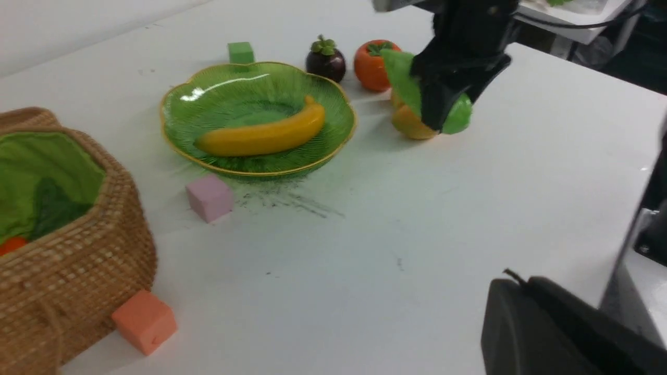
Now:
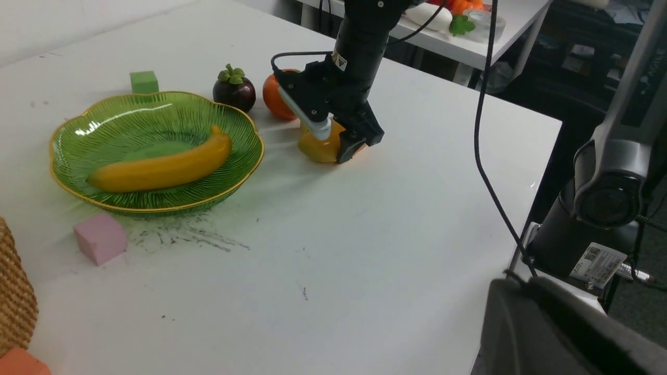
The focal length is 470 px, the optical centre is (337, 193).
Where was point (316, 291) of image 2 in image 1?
[410, 262]
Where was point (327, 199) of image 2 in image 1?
[420, 172]
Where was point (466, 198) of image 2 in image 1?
[568, 178]
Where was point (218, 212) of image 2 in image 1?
[313, 180]
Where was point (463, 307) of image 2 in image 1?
hidden
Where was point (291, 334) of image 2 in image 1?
[386, 302]
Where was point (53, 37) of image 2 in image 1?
[157, 8]
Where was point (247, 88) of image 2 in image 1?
[338, 60]
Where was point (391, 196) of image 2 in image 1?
[486, 172]
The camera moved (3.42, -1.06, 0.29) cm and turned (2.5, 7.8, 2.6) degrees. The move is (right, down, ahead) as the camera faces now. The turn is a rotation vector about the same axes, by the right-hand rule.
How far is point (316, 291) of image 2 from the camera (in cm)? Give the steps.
In image 1: (410, 262)
Lens distortion: small
Without the rotation = (410, 262) rotated by (-2.5, -7.8, -2.6) degrees = (349, 280)
Disparity in x = 349 - 316 = 33 px
Pixels from centre = 349 - 337 = 12 px
Depth = (focal length * move right - pixels from centre * move ahead) / disparity = (470 * 3.42 - 12 * 0.29) / 33 = (1607.4 - 3.48) / 33 = 1603.92 / 33 = 48.6 cm
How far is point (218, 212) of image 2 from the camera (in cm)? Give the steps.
In image 1: (313, 180)
Lens distortion: small
Without the rotation = (313, 180) rotated by (-2.5, -7.8, -2.6) degrees = (248, 203)
Disparity in x = 248 - 218 = 30 px
Pixels from centre = 248 - 337 = -89 px
Depth = (focal length * move right - pixels from centre * move ahead) / disparity = (470 * 3.42 - (-89) * 0.29) / 30 = (1607.4 - (-25.81)) / 30 = 1633.21 / 30 = 54.4 cm
